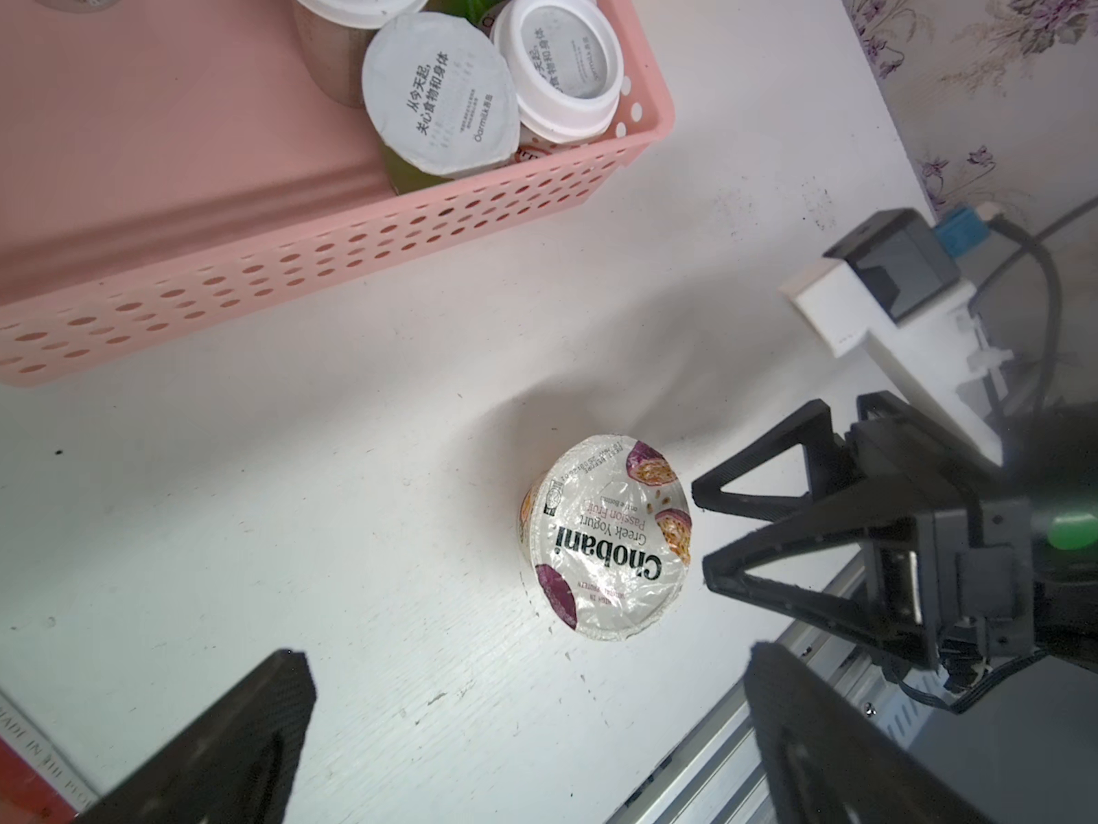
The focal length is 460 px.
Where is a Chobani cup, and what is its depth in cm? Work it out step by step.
Pixel: (606, 516)
Endpoints: (559, 460), (662, 614)
Size in pixels = √((662 − 559)² + (614 − 460)²) = 185 px
Real size ≈ 8.4 cm
Distance from the camera = focal length × real size ÷ size in pixels = 460 × 8.4 ÷ 185 = 20.9 cm
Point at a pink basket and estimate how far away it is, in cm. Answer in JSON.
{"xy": [130, 184], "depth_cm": 22.2}
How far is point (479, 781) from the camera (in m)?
0.248
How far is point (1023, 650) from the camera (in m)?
0.165
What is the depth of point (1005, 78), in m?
0.470
